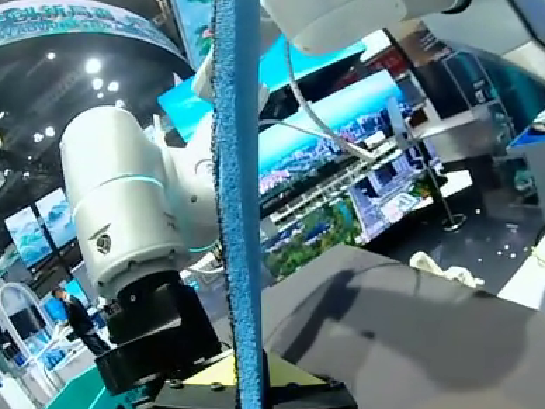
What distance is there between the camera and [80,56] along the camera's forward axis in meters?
3.552

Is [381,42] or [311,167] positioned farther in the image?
[381,42]

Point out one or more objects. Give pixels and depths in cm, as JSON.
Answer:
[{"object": "insole", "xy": [236, 191], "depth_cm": 6.2}]

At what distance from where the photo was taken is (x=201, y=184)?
30.5 centimetres

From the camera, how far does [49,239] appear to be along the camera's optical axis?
17.944ft

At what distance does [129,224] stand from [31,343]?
6034 mm

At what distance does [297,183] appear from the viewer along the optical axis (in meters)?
2.425

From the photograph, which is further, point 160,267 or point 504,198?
point 504,198

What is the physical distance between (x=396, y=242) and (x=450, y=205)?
0.668 meters

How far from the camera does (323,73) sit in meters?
2.349

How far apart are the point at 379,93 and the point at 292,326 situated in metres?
2.262

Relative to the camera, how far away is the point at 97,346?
340.1 centimetres

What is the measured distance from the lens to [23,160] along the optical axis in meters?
4.605

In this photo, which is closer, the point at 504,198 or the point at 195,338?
the point at 195,338

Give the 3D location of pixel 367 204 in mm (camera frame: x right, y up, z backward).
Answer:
(782, 13, -2382)

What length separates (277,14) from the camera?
0.275 m

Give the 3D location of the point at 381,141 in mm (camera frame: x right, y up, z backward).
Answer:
(921, 560, -2393)

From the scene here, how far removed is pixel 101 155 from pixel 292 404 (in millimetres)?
251
